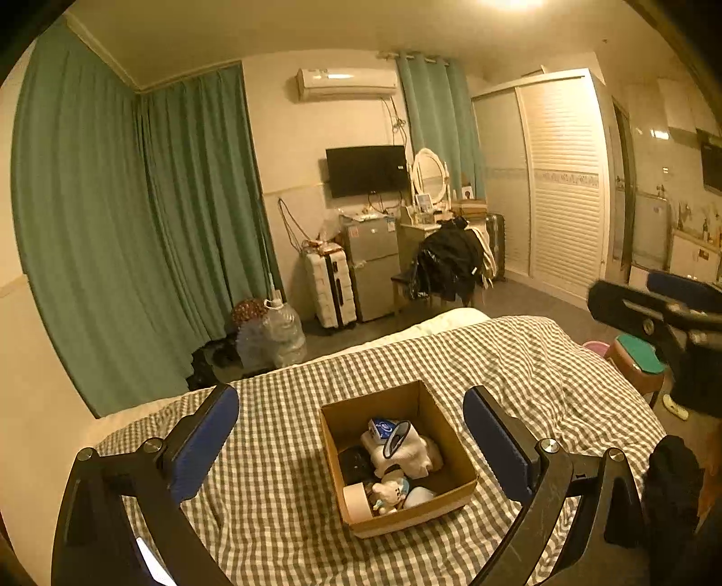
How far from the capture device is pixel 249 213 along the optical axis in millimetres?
2110

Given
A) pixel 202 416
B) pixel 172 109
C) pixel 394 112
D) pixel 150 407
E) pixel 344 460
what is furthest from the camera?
pixel 394 112

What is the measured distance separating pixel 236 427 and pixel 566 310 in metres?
2.473

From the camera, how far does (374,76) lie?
1.769 m

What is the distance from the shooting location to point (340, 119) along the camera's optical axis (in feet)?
6.465

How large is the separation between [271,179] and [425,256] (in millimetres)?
1405

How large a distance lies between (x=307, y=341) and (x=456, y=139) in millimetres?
2406

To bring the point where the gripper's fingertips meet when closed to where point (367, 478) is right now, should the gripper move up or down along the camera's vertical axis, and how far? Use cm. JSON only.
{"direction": "down", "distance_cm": 24.3}

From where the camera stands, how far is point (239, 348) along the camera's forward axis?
74.37 inches

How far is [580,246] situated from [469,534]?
7.790 ft

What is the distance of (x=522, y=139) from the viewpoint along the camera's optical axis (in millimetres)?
1834

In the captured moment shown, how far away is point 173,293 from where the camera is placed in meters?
1.914

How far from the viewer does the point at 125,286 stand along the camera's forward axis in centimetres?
115.1

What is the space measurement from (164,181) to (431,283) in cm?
216.7

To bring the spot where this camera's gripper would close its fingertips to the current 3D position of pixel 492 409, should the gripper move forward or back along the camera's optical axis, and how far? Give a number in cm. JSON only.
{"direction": "back", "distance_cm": 4.5}

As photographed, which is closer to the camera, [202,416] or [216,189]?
[202,416]

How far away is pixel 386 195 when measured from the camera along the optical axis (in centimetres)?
231.8

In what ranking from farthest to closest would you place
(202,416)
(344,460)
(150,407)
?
1. (150,407)
2. (344,460)
3. (202,416)

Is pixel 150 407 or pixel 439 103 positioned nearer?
pixel 150 407

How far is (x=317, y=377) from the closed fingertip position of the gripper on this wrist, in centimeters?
54.1

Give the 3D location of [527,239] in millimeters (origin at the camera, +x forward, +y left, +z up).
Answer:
(2232, -1712, 670)

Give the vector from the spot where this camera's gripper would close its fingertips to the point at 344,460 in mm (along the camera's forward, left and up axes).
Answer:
(297, 9, -225)

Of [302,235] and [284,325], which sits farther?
[302,235]

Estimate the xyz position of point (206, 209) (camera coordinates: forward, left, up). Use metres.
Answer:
(1.968, 1.181, 0.816)

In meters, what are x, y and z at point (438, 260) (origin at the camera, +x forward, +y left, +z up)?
(1.423, -0.473, 0.260)

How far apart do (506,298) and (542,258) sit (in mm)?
551

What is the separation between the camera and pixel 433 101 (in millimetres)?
2069
